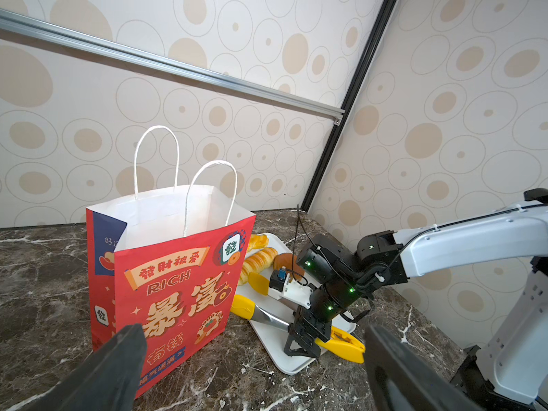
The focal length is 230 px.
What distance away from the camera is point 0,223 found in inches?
19.84

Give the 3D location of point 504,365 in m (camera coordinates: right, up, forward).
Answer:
(0.379, -0.247, 0.416)

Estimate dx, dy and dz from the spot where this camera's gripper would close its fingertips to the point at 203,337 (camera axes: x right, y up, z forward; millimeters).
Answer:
(-126, -182, 328)

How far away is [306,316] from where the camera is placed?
0.447 meters

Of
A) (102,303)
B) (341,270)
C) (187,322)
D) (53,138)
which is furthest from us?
(53,138)

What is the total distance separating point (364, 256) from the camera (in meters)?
0.405

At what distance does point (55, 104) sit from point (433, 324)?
113.9 centimetres

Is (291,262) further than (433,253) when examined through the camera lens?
Yes

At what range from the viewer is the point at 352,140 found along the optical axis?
0.991 metres

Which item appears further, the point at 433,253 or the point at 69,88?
the point at 69,88

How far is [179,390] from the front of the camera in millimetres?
369

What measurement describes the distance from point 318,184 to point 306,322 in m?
0.760

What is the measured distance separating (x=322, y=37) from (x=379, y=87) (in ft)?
0.938

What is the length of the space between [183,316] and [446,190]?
809mm

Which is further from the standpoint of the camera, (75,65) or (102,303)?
(75,65)

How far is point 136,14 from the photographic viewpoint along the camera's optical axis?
0.481 m

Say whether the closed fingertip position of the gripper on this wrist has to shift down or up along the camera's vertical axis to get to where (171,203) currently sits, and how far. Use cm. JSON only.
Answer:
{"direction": "up", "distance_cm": 5.4}

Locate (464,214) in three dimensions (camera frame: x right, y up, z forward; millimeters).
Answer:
(555, -24, 727)

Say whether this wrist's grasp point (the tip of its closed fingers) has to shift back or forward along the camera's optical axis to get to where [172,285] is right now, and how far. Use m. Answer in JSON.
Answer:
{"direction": "forward", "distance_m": 0.199}

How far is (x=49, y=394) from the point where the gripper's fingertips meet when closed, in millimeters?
64

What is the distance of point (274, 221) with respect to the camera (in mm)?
942

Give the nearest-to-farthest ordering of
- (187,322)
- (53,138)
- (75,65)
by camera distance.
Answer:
(187,322), (75,65), (53,138)

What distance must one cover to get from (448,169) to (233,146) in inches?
26.77

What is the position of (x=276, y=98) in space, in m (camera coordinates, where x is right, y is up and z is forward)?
(0.005, 0.332, 0.765)

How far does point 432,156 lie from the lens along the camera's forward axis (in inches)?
30.68

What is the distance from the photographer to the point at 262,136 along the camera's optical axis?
842 mm

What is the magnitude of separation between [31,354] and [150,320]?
0.238 meters
